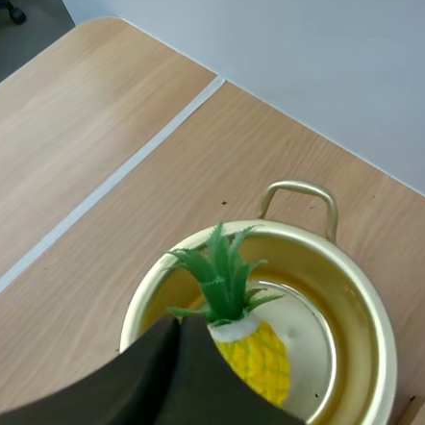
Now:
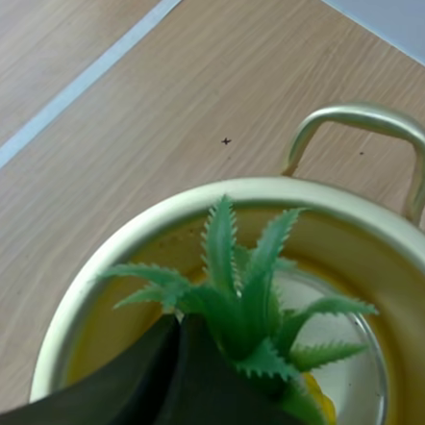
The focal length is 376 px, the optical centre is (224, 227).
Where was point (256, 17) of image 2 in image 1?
[240, 123]
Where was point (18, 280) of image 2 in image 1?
[87, 298]
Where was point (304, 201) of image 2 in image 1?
[269, 232]
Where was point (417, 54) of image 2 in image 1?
[344, 144]
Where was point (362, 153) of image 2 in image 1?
[311, 207]
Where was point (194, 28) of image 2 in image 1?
[200, 131]
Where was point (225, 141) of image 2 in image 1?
[223, 203]
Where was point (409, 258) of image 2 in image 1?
[327, 258]
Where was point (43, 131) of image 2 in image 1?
[101, 200]
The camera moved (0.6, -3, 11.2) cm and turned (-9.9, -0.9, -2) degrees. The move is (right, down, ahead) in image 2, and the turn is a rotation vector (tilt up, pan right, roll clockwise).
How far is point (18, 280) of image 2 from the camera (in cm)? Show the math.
In image 1: (87, 298)
Lens distortion: small
Without the rotation = (87, 298) rotated by (9.9, 0.9, 2) degrees = (95, 227)
Disparity in x = 95 − 18 = 77 px
Pixels from centre = 95 − 224 = -129 px
Depth = (focal length × move right − pixels from centre × move ahead) / disparity = (376 × 0.6 − (-129) × 11.2) / 77 = (225.6 − (-1444.8)) / 77 = 1670.4 / 77 = 21.7 cm
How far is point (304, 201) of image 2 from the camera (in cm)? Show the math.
In image 1: (269, 232)
Lens distortion: small
Without the rotation = (269, 232) rotated by (9.9, 0.9, 2) degrees = (277, 168)
Disparity in y = 168 − 201 = -33 px
Pixels from centre = 168 − 227 = -59 px
Depth = (focal length × move down − pixels from centre × move ahead) / disparity = (376 × (-3) − (-59) × 11.2) / (-33) = (-1128 − (-660.8)) / (-33) = -467.2 / (-33) = 14.2 cm
